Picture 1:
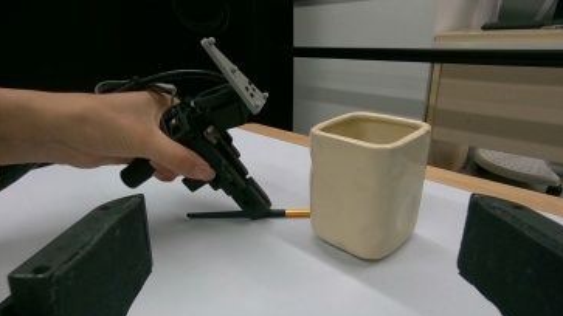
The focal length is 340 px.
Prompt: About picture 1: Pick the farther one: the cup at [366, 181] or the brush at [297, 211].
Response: brush

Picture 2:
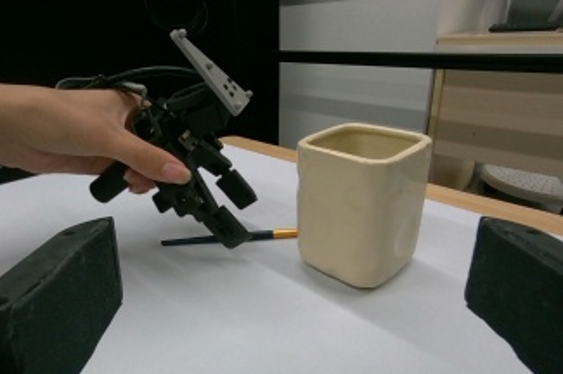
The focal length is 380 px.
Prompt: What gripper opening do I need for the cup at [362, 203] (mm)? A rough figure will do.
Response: 97

